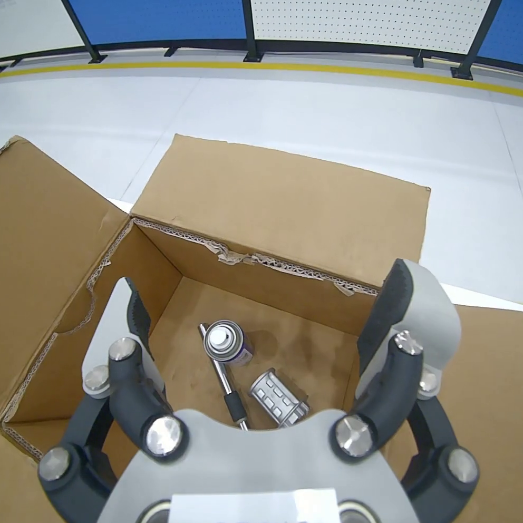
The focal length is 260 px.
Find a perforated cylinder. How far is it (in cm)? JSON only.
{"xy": [279, 398], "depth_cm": 28.3}
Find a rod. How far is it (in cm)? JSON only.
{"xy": [225, 382], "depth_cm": 31.2}
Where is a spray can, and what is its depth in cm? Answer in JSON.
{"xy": [225, 341], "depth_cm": 25.7}
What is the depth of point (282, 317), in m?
0.37
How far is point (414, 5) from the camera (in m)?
1.38
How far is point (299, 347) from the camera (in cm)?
35.0
